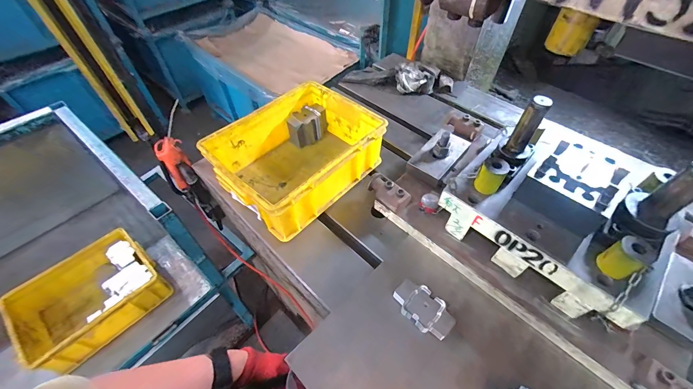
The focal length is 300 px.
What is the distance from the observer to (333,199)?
2.266ft

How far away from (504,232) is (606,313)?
17.3 cm

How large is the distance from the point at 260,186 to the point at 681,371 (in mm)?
837

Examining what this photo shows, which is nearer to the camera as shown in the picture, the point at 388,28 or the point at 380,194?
the point at 380,194

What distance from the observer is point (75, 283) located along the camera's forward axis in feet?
4.185

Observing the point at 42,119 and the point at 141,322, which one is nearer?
the point at 141,322

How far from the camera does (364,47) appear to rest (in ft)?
6.616

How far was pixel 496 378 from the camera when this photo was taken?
1.564 ft

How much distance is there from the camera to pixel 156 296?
108.1cm

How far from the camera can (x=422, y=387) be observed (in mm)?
466

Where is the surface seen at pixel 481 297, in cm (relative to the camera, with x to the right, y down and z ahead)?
(24.7, 18.9, 54.5)

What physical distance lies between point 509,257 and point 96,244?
4.758 ft

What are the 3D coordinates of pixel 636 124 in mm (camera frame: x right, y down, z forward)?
(1545, -375, 1584)

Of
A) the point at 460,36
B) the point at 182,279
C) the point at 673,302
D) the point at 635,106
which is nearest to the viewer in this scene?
the point at 673,302

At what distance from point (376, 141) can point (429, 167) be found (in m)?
0.137

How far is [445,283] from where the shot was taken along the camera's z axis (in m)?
0.564

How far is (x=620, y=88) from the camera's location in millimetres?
1594

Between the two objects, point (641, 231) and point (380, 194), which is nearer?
point (641, 231)

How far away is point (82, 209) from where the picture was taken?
1.704 m

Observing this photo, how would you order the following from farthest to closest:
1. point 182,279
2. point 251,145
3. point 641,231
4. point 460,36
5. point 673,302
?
point 182,279 → point 460,36 → point 251,145 → point 673,302 → point 641,231

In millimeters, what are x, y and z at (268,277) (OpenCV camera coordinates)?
(-341, 362, 1300)

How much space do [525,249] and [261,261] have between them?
1009 mm

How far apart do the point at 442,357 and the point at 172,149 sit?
2.811 ft
